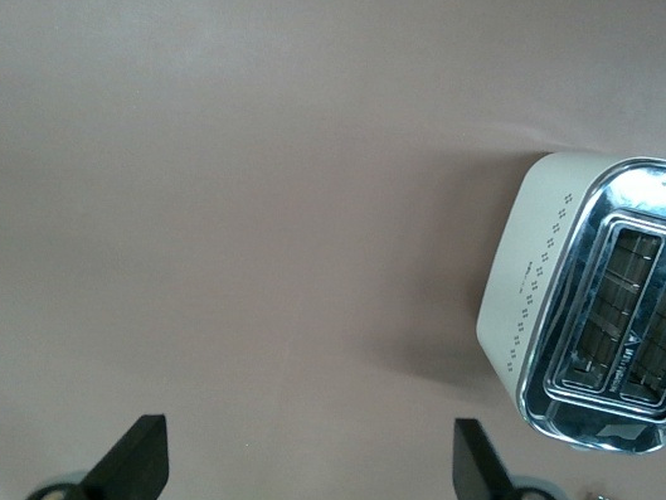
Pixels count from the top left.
- In this wrist-cam shot, is the toaster at pixel [613, 296] on the left or the right side of the fingers?
1. right 2. left
- 1. right
- What's the range from the camera to the toaster at pixel [613, 296]?
1. 0.21 metres 2. 0.41 metres
- 2. 0.41 metres
